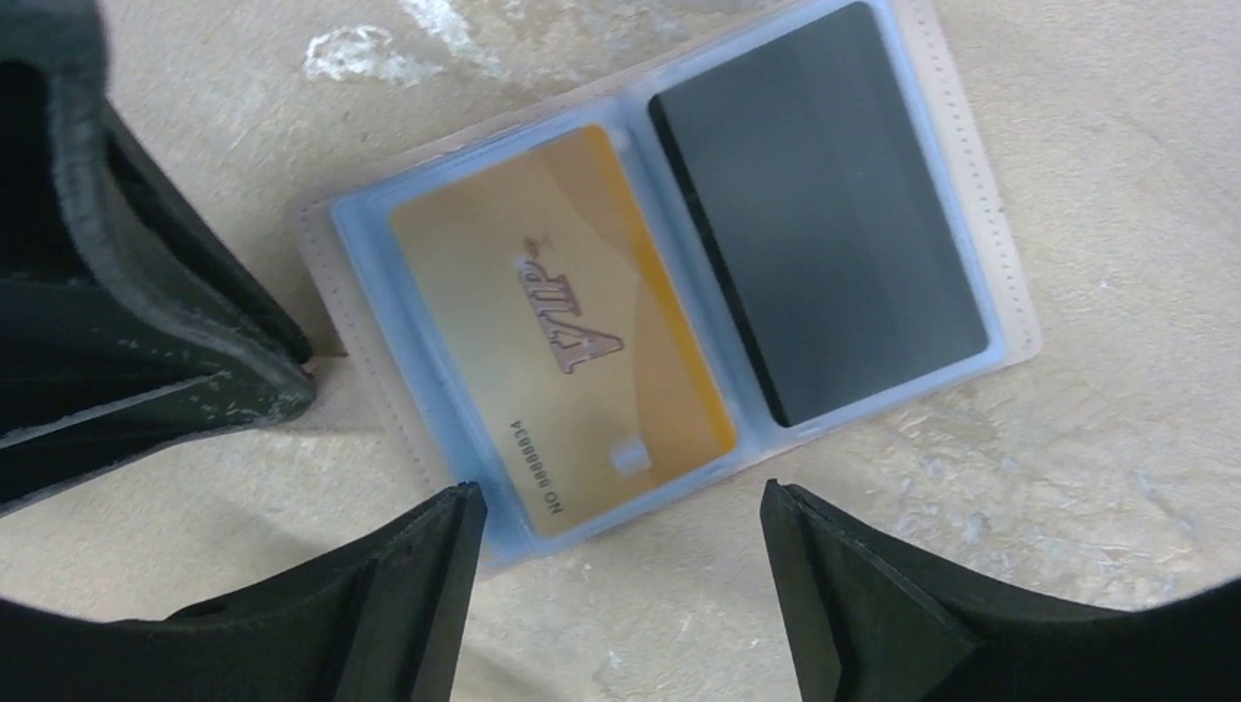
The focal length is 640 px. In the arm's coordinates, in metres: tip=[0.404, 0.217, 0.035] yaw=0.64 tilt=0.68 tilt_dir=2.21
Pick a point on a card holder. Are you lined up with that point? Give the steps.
Card holder: pixel (653, 278)
Spot straight below the gripper: (621, 501)
Error right in the picture: about 0.008 m
Error up in the picture: about 0.055 m
Picture right, in the arm's axes = (cos(yaw), sin(yaw)) = (cos(0.64), sin(0.64)) = (0.802, 0.597)
Picture up, in the arm's axes = (-sin(yaw), cos(yaw)) = (-0.597, 0.802)
Move = error right * picture right + error up * picture up = 0.008 * (0.802, 0.597) + 0.055 * (-0.597, 0.802) = (-0.026, 0.049) m
Goal = tip + move = (0.404, 0.217) + (-0.026, 0.049) = (0.378, 0.266) m
Distance to move = sqrt((-0.026)^2 + 0.049^2) = 0.055 m
Lined up (within 0.02 m)? 0.055 >= 0.02, so no
